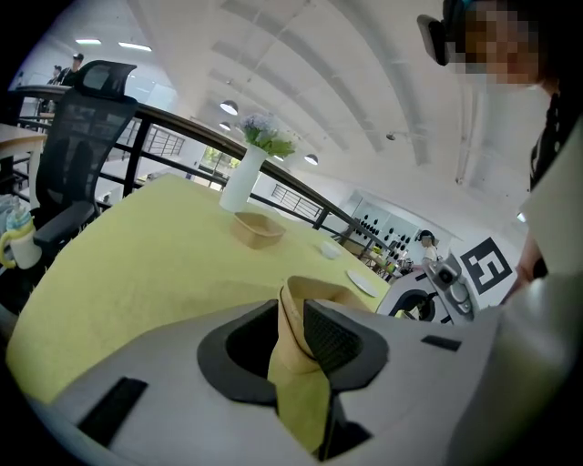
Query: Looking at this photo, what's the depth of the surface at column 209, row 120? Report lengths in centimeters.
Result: 421.8
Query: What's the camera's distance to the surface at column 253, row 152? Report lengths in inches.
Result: 16.3
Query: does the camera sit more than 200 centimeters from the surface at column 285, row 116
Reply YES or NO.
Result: YES
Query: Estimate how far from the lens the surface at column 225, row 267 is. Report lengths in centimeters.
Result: 21.7
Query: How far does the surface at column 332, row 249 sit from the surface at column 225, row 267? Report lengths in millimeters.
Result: 448
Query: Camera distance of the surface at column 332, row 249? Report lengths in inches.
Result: 22.2
